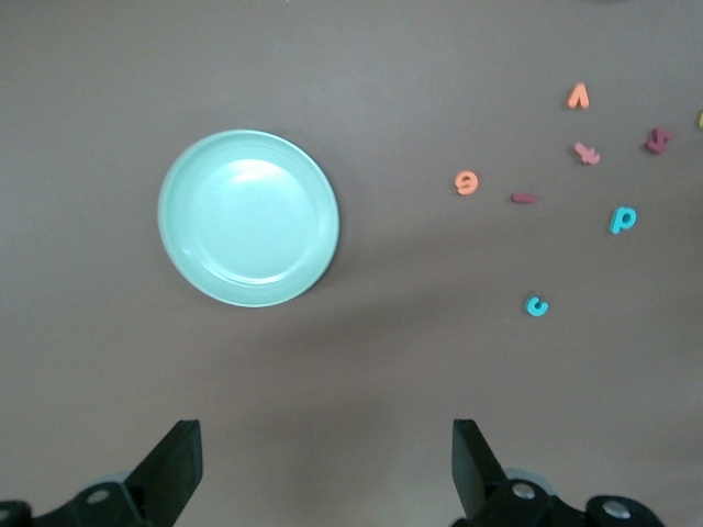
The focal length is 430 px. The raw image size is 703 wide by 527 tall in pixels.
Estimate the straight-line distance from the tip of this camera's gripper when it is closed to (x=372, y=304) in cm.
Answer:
36.1

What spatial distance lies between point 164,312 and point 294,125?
0.274 meters

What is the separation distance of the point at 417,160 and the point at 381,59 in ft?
0.380

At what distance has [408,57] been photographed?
0.463 m

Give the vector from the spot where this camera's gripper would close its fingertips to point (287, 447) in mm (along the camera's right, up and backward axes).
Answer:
(-80, -176, -399)

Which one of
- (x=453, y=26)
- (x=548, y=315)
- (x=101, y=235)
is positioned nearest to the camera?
(x=453, y=26)

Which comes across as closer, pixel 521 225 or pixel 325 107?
pixel 325 107

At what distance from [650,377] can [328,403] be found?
0.424 metres

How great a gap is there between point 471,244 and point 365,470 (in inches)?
13.15

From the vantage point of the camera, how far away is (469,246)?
51.0cm

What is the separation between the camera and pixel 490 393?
0.553m

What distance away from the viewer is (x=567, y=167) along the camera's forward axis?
493 mm

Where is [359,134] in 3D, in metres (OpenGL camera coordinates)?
(0.005, 0.151, -0.479)

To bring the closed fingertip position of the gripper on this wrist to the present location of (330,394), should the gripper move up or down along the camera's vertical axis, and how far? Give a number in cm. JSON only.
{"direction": "down", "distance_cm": 10.1}

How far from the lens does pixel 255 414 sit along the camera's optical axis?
55.2cm

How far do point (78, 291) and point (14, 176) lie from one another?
14.6cm

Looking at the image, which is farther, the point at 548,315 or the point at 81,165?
the point at 548,315

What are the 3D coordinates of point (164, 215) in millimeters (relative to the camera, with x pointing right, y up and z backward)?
(-211, 58, -468)

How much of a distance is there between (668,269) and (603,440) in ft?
0.799

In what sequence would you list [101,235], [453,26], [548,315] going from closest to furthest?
[453,26] → [101,235] → [548,315]

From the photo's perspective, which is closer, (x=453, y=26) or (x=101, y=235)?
(x=453, y=26)

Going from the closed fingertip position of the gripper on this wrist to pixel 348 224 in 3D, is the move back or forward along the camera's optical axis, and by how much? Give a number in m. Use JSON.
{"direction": "forward", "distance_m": 0.337}

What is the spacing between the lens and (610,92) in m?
0.476

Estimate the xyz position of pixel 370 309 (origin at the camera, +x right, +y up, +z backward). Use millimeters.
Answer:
(19, -50, -524)

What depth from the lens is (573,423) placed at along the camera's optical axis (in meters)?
0.565

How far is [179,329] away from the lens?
20.66 inches

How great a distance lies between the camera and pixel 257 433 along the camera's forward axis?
21.97 inches
